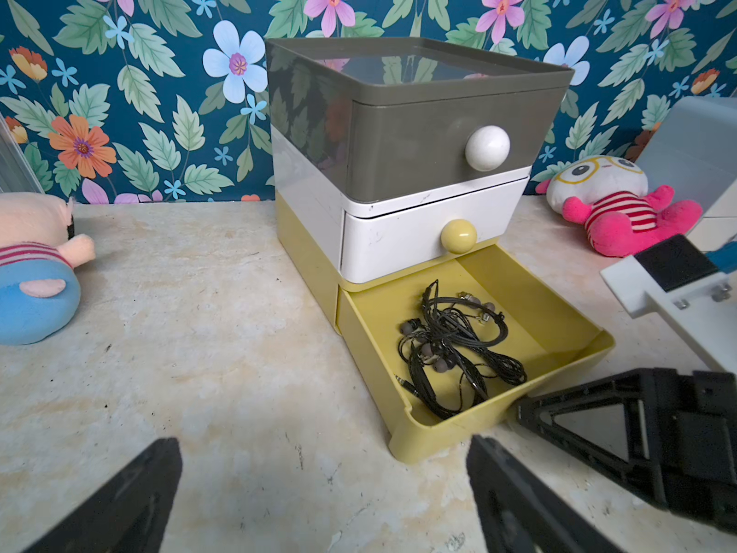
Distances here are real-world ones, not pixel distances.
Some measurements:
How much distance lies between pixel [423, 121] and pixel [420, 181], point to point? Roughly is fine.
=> Roughly 41mm.
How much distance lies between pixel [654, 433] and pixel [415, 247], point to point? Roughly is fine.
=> Roughly 177mm.
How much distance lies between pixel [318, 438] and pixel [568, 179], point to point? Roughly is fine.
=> Roughly 527mm.
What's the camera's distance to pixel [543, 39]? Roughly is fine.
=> Roughly 510mm.
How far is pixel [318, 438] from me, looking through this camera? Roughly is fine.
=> Roughly 244mm.
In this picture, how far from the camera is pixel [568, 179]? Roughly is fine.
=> Roughly 533mm.
